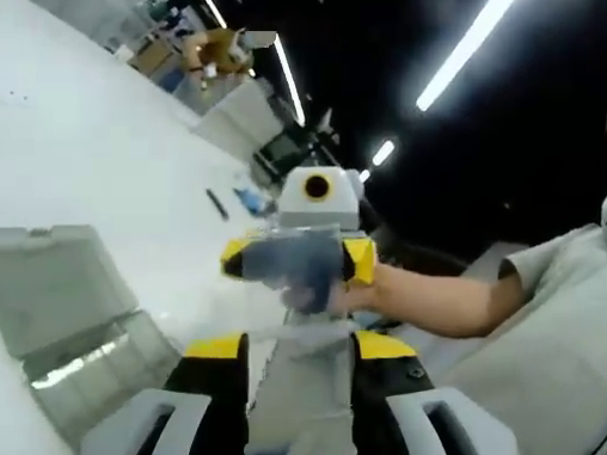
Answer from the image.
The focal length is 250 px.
Tell me how far into the scene pixel (421,299) sits, measured from the camera. Tell me briefly.
Answer: Somewhere near 0.34 meters.
Where along the depth axis is pixel (391,229), counting from the camera? Tell me briefly.
Answer: Close to 5.28 meters.
Pixel (392,145) vs pixel (239,161): how much deeper into the scene is the first? Tell me briefly.
Answer: 2.49 meters farther.
Estimate the camera's range to pixel (190,91). Answer in a sentence.
Answer: I'd say 1.27 meters.
pixel (397,66) further than 5 meters from cam
Answer yes or no.
Answer: No.
